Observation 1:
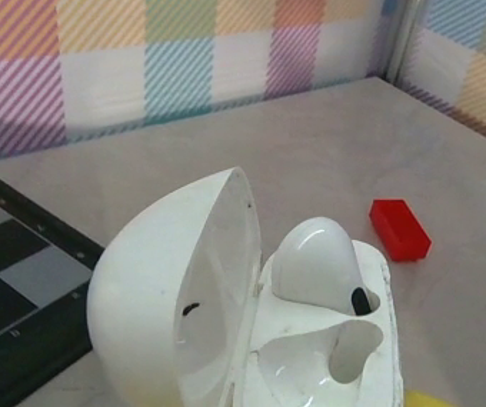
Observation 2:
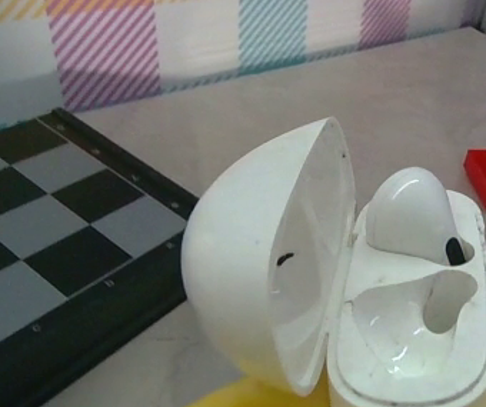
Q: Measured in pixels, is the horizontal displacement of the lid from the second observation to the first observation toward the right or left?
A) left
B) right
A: A
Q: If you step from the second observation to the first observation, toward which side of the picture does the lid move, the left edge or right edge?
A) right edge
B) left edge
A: B
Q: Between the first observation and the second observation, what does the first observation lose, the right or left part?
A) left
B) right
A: A
